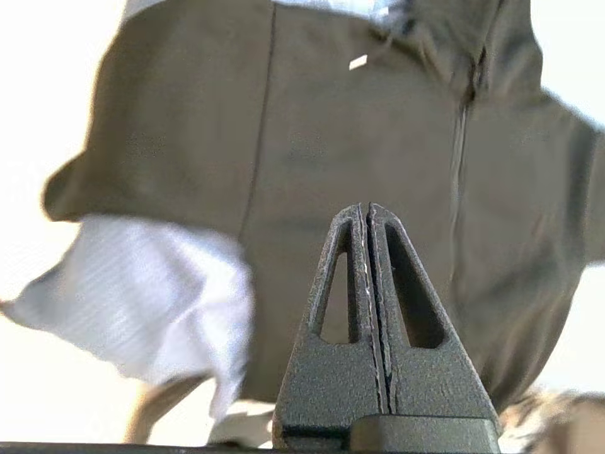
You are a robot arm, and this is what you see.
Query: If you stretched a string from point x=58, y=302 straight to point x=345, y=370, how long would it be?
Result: 39.6 cm.
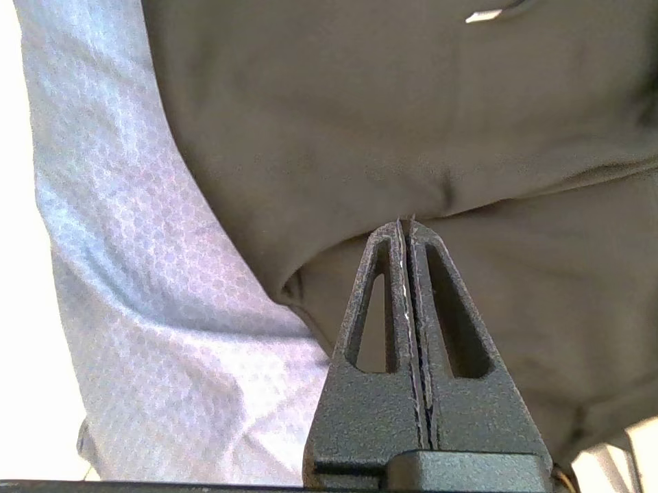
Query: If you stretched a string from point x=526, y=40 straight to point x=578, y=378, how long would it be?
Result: 22.7 cm.
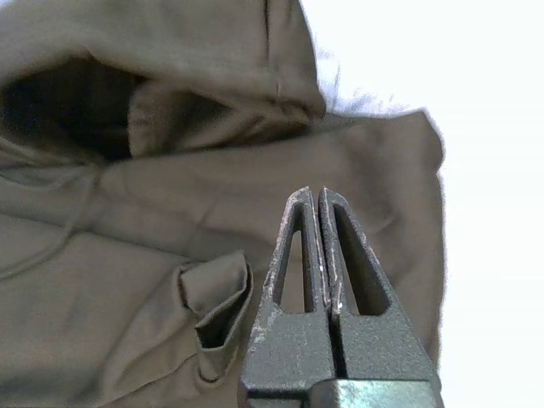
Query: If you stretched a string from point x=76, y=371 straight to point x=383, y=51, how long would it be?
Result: 38.5 cm.
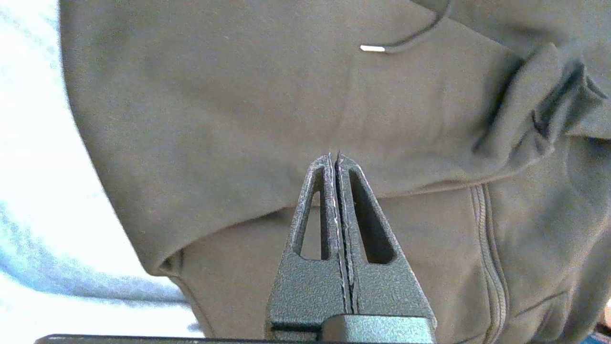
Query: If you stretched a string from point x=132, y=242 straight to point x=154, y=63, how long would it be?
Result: 10.3 cm.
